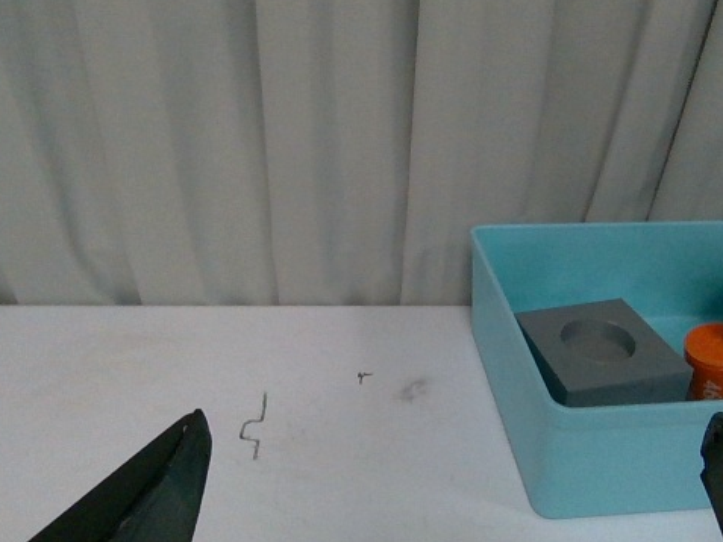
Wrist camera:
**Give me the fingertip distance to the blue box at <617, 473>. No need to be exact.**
about 12 inches

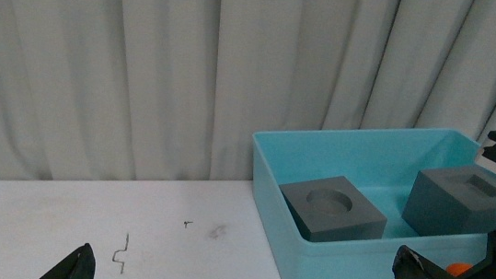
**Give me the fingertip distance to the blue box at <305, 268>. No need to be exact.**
about 11 inches

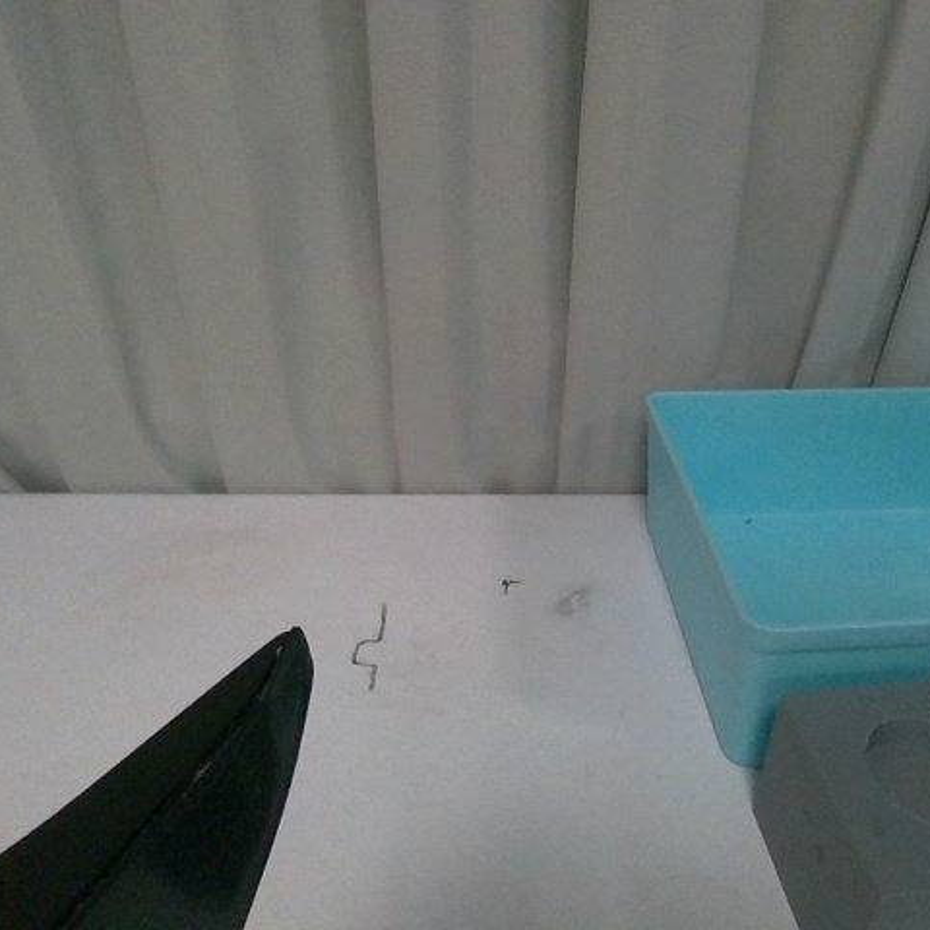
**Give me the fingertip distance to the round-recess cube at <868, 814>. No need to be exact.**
about 9 inches

